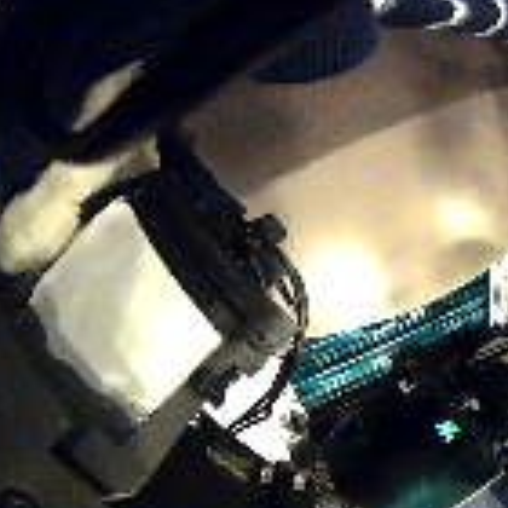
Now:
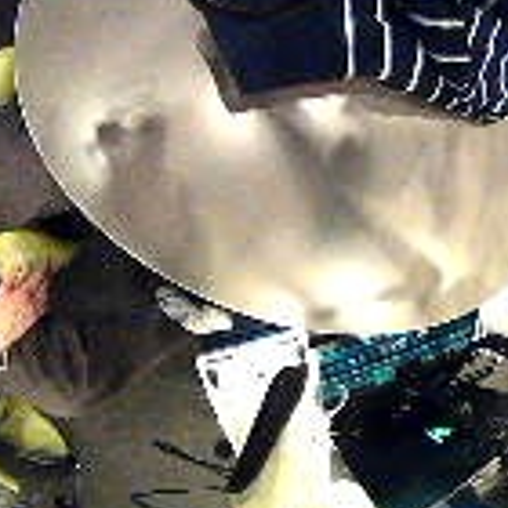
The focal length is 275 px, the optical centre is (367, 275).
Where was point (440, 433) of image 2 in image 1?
[450, 429]
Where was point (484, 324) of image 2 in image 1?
[499, 290]
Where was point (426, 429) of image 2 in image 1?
[435, 422]
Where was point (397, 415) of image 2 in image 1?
[404, 405]
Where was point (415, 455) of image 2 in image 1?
[417, 455]
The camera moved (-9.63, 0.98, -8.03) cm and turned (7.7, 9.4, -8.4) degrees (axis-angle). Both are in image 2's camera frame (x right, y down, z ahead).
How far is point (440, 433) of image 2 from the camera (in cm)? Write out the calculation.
Match in image 1: (450, 429)
Lens distortion: too large to triangulate
Depth: about 41.3 cm
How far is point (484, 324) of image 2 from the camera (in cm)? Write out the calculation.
Match in image 1: (499, 290)
Lens distortion: too large to triangulate
Depth: about 51.1 cm
